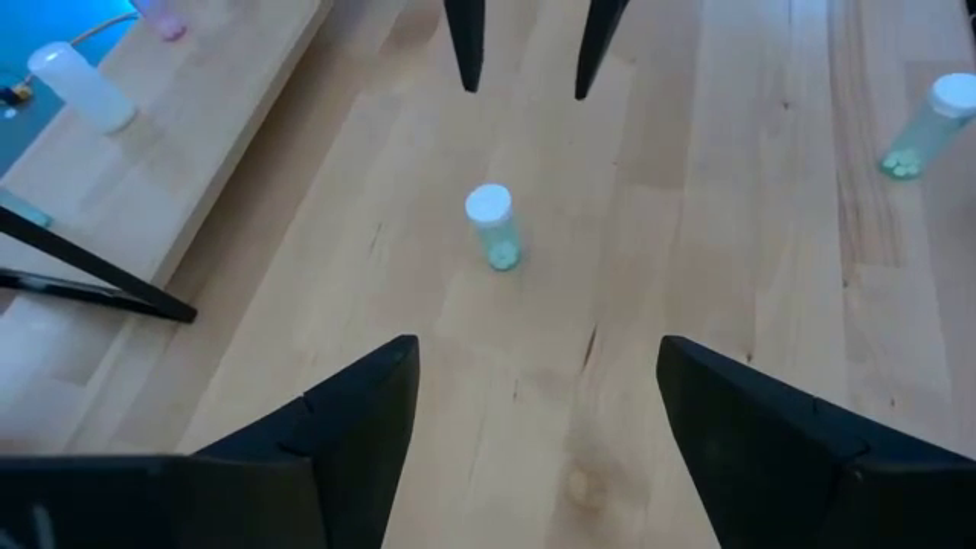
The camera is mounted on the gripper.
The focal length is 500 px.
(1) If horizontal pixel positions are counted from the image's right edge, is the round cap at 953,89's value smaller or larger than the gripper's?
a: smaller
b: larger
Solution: a
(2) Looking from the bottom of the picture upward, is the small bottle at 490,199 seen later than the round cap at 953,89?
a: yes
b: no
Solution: b
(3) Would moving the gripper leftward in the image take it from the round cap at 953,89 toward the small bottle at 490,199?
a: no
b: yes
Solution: b
